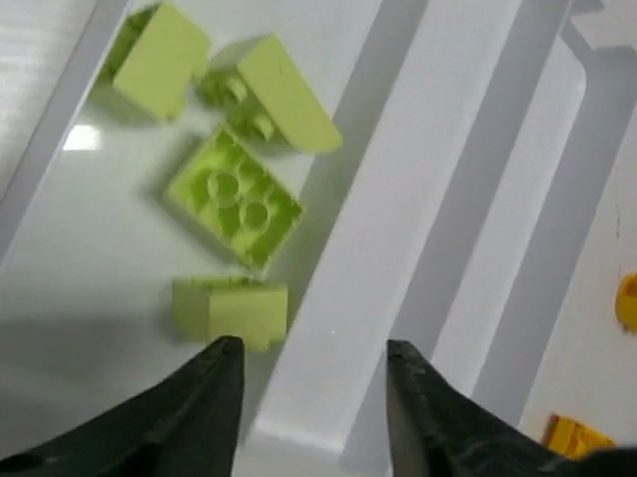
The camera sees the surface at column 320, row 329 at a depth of 0.276 m.
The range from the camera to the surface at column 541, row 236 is 0.356 m.
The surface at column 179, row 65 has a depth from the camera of 0.191 m.
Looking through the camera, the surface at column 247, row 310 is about 0.217 m away.
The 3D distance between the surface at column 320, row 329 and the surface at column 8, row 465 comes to 0.207 m.
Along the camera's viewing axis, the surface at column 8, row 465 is 0.073 m out.
